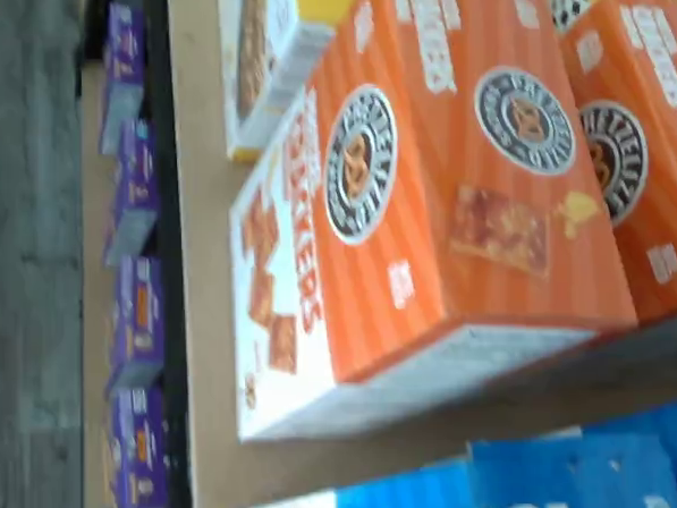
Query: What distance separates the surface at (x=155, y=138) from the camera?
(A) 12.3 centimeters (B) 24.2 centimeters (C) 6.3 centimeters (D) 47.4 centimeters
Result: D
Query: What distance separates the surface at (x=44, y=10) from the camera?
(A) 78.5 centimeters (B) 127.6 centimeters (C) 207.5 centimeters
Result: B
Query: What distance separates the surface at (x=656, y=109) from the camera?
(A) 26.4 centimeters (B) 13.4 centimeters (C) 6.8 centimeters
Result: A
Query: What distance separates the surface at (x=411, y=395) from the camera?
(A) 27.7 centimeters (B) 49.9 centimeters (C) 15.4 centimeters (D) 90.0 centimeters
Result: A
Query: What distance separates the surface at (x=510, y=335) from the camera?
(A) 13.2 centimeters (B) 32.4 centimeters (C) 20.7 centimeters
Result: C
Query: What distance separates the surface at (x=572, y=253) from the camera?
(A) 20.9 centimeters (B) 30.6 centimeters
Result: A
